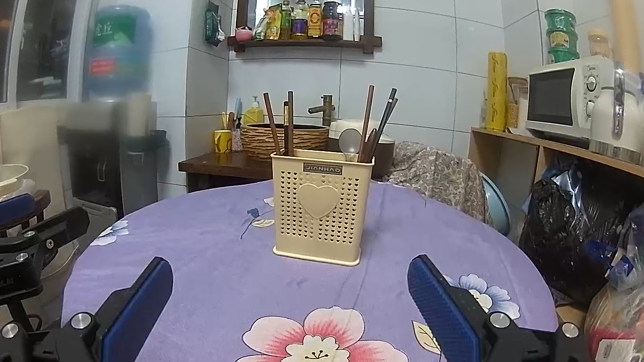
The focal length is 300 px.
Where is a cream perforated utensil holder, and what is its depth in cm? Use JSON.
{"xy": [319, 190], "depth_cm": 39.8}
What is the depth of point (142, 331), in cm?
7.8
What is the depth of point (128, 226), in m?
0.492
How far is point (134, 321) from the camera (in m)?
0.074
